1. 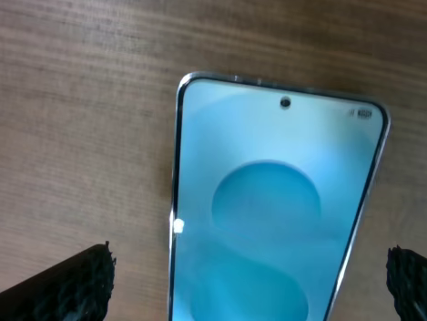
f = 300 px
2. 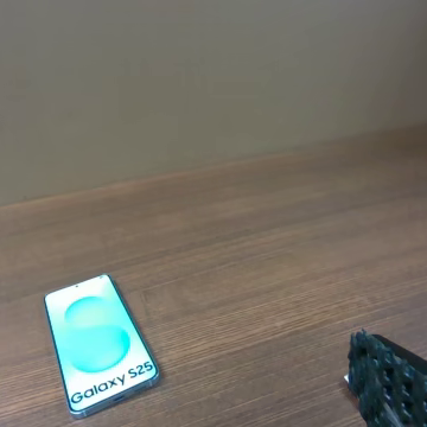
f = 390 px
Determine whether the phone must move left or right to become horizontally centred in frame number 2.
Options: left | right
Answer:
right
